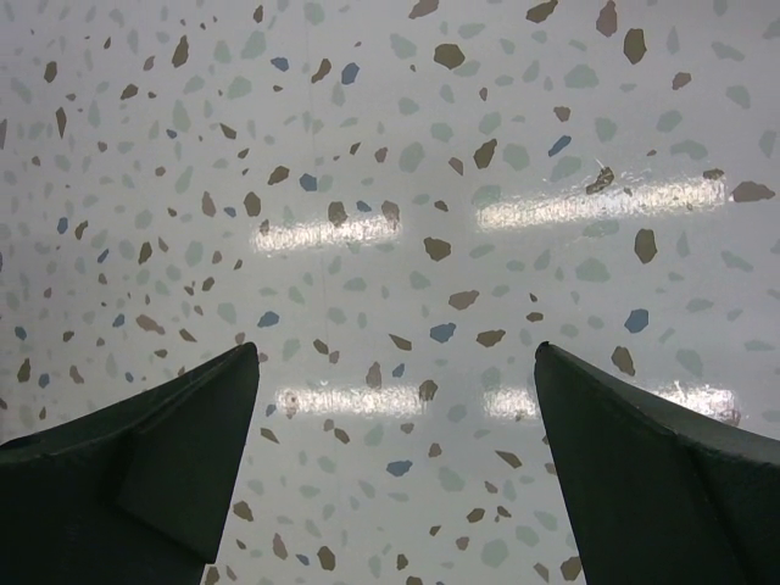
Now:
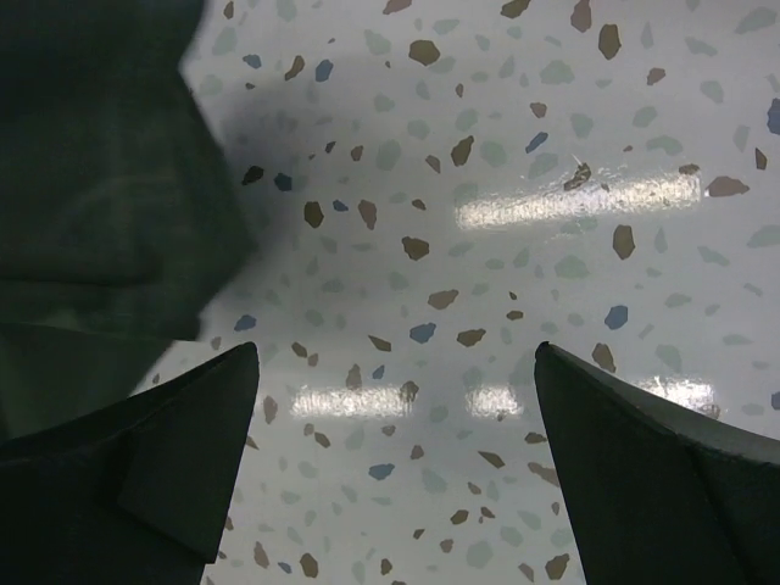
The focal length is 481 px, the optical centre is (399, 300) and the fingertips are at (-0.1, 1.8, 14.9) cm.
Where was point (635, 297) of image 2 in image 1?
[656, 300]
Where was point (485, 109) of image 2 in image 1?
[509, 112]
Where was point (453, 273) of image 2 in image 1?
[474, 274]
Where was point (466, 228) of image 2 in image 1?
[487, 230]
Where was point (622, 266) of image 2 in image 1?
[643, 270]
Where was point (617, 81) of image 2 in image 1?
[642, 85]
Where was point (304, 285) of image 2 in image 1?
[326, 284]
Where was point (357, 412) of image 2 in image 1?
[377, 409]
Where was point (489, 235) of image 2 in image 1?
[510, 237]
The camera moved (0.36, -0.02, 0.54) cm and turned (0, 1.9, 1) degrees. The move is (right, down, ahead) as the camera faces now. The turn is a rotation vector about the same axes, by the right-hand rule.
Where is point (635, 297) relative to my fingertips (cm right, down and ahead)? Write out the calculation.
Match in image 1: (656, 300)
Lens distortion: small
With the camera's turn undone = (656, 300) rotated by (0, -1.9, -1) degrees = (636, 296)
Disparity in x = 636 - 635 = 1 px, too small to triangulate
Depth by eye ≈ 28.6 cm
Right of the camera = (x - centre x) · depth / focal length = (635 - 399) · 28.6 / 481 = 14.0 cm
Down from the camera = (y - centre y) · depth / focal length = (297 - 300) · 28.6 / 481 = -0.2 cm
Offset = (right, down, depth) - fingertips = (14.0, -0.2, 28.6) - (-0.1, 1.8, 14.9) = (14.1, -2.0, 13.7) cm
Between the fingers? no
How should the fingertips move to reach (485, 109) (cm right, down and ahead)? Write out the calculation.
Match in image 1: (509, 112)
Lens distortion: small
With the camera's turn undone = (509, 112) rotated by (0, -1.9, -1) degrees = (489, 112)
Disparity in x = 489 - 485 = 4 px, too small to triangulate
Depth by eye ≈ 30.3 cm
Right of the camera = (x - centre x) · depth / focal length = (485 - 399) · 30.3 / 481 = 5.4 cm
Down from the camera = (y - centre y) · depth / focal length = (109 - 300) · 30.3 / 481 = -12.0 cm
Offset = (right, down, depth) - fingertips = (5.4, -12.0, 30.3) - (-0.1, 1.8, 14.9) = (5.5, -13.8, 15.4) cm
Between the fingers? no
